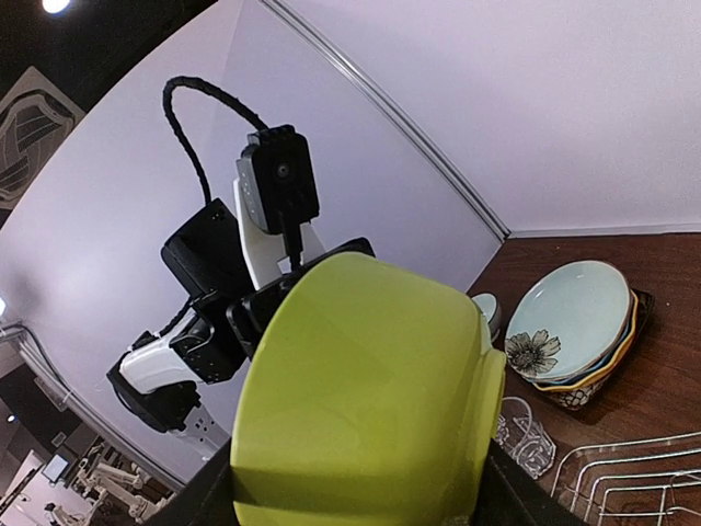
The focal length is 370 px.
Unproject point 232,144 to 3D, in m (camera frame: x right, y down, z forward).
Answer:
(-0.266, -0.251, 0.748)

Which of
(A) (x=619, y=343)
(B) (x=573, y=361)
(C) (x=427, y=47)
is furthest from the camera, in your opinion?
(C) (x=427, y=47)

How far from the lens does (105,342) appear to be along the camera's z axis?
679 millimetres

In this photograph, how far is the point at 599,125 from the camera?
45.2 cm

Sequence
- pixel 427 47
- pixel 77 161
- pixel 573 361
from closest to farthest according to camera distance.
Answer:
pixel 573 361 → pixel 427 47 → pixel 77 161

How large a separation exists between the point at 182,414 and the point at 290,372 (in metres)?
0.49

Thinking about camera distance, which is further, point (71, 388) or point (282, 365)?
point (71, 388)

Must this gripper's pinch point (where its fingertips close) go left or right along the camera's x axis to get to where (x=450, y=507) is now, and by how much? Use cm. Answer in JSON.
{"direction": "right", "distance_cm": 2.1}

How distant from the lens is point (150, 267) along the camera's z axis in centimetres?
70.6

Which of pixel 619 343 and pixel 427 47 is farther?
pixel 427 47

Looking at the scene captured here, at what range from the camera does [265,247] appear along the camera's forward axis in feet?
0.66

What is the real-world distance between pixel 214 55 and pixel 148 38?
224.2 cm

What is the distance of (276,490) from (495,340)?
0.62 m

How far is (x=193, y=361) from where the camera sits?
316 mm

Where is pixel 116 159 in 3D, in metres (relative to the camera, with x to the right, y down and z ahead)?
(-0.521, -0.220, 0.675)

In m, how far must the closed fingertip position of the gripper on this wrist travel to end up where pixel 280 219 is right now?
0.13

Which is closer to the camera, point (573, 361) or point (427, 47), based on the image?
point (573, 361)

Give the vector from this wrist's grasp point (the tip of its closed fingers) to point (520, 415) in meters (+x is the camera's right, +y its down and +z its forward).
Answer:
(0.229, 0.162, 0.361)

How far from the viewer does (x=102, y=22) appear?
187.1 cm

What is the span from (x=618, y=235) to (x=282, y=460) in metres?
0.68

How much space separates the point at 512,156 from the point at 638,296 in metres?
0.38

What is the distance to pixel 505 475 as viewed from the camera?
69 millimetres

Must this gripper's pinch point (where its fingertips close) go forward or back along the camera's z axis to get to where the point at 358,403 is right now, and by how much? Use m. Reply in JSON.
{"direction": "back", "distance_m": 0.017}

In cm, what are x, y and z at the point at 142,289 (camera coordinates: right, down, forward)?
(-45.3, 6.3, 70.2)

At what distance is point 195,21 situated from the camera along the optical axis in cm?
70.4

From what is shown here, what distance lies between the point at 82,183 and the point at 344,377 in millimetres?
852

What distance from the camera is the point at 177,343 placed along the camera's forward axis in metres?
0.32
